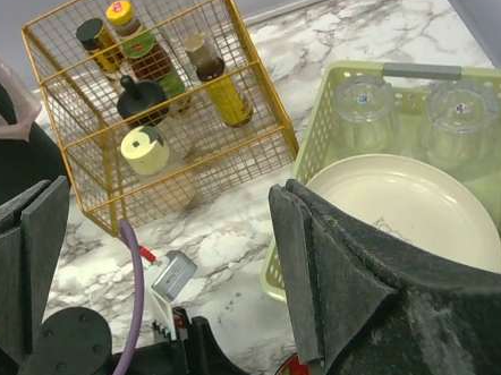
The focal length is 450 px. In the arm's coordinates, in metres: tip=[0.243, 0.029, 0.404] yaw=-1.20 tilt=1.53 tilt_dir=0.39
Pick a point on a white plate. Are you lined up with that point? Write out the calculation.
White plate: at (397, 194)
Going straight down, the gripper lands at: (324, 374)
Error right in the picture ≈ 0.115 m
Error up in the picture ≈ 0.172 m
Picture right, in the arm's axes = (cos(yaw), sin(yaw)) = (cos(-1.20), sin(-1.20)) = (0.362, -0.932)
Picture up, in the arm's axes = (-sin(yaw), cos(yaw)) = (0.932, 0.362)
Move = error right × picture right + error up × picture up = 0.115 × (0.362, -0.932) + 0.172 × (0.932, 0.362) = (0.202, -0.045) m
Target = tip + move = (0.243, 0.029) + (0.202, -0.045) = (0.445, -0.016) m
Distance to move = √(0.202² + (-0.045)²) = 0.207 m
Lined up (within 0.02 m)? 0.207 ≥ 0.02, so no
